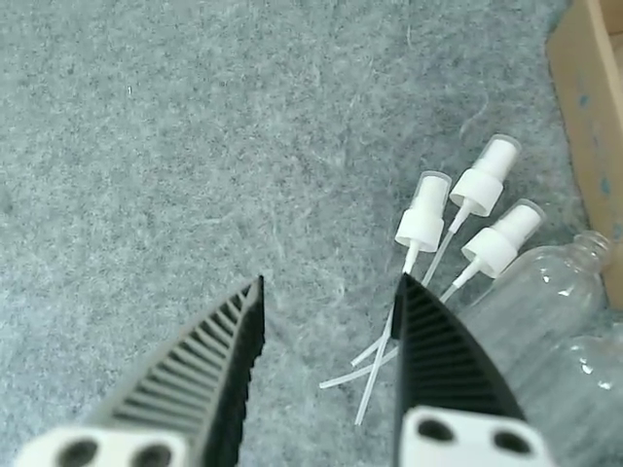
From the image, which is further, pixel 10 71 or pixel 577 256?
pixel 10 71

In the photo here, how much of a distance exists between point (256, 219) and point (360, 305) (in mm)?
78

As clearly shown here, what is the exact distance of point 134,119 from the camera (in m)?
0.280

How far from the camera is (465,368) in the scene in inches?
3.68

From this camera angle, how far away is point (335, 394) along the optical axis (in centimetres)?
23.8

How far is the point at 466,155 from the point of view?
242 millimetres

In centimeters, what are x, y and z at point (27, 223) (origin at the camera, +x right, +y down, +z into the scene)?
(-18.2, -0.9, 28.3)

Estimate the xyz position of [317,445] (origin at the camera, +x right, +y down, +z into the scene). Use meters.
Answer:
(0.004, 0.111, 0.236)

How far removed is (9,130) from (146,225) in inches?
4.91

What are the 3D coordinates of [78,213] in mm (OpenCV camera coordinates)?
(-146, -15, 277)

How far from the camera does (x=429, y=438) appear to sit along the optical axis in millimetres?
75

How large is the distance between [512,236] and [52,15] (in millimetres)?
336

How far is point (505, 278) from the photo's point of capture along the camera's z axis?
228 mm

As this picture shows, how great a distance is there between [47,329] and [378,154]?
22.7cm

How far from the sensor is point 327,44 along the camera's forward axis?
0.267 m

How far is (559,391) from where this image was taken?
0.711ft

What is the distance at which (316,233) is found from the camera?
249mm

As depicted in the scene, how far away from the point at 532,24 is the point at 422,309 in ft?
0.718
